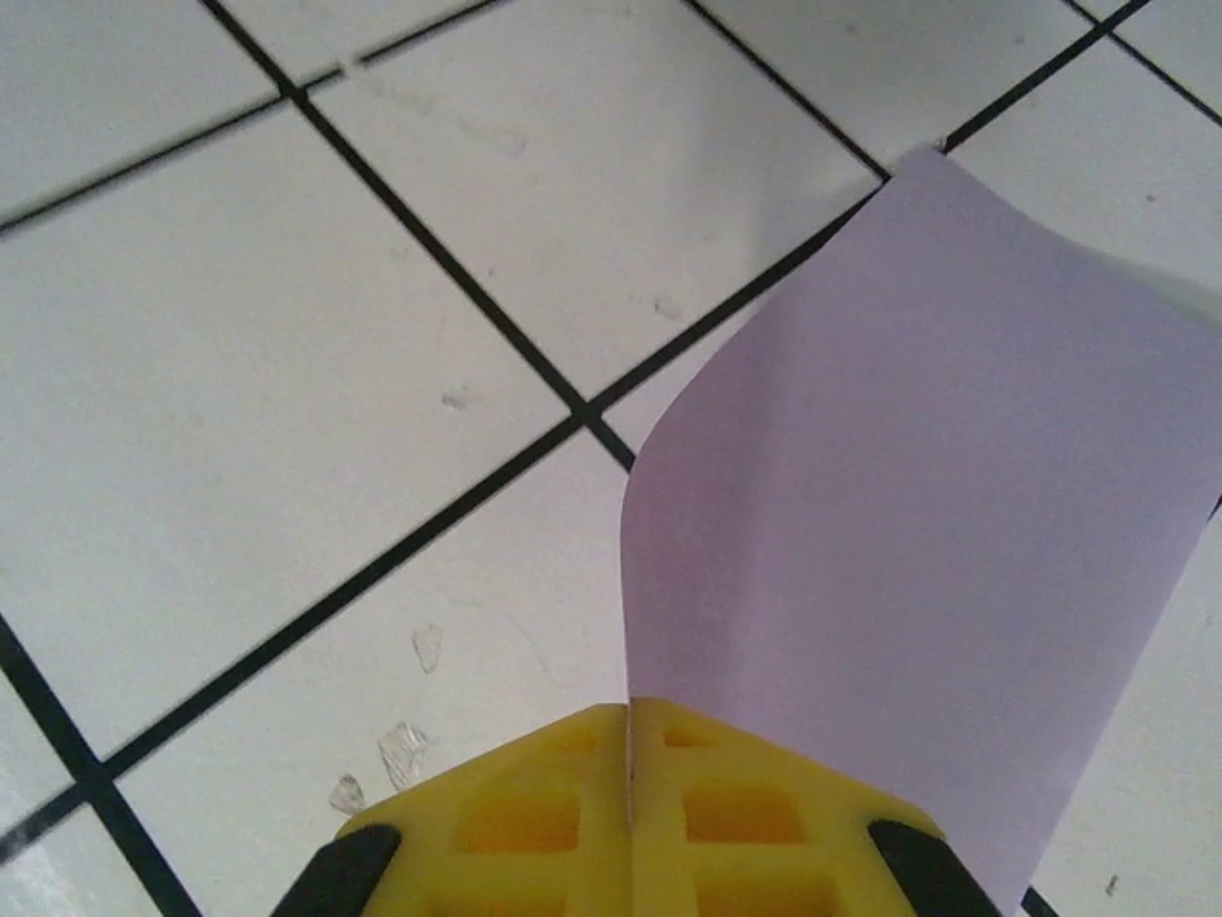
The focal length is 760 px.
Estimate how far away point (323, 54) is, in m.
0.172
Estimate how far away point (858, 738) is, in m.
0.133
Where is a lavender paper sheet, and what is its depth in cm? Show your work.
Position in the image: (913, 514)
Edge pixels: (699, 374), (1146, 635)
Span in pixels = sqrt((1146 - 699)^2 + (635 - 374)^2) = 518 px
True span: about 10.3 cm
Depth = focal length * true span / span in pixels = 760 * 10.3 / 518 = 15.1 cm
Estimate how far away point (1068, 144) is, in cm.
19.6
